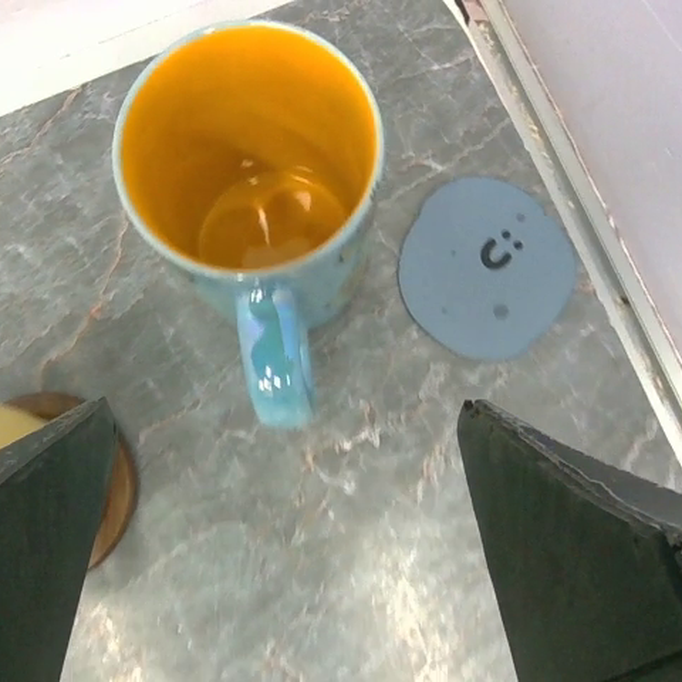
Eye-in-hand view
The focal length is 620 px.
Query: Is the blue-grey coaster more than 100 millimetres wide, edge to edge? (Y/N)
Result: N
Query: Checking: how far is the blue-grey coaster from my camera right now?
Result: The depth at the blue-grey coaster is 296 millimetres.
